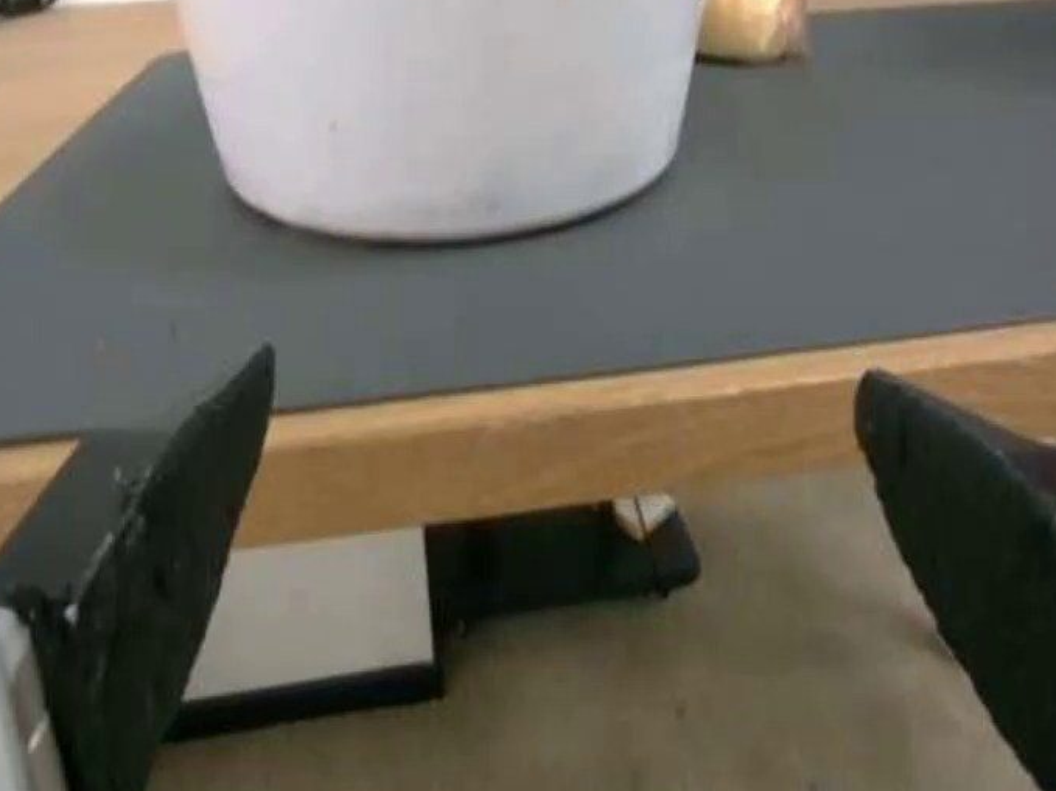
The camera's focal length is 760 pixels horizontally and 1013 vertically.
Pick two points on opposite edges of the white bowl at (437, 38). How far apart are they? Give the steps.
Real span ≈ 17.8 cm
Opposite edges: (184, 38), (695, 38)
Span in the image = 695 − 184 = 511 px
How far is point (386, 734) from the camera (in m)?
1.086
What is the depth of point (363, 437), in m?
0.199
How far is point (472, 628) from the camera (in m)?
1.221
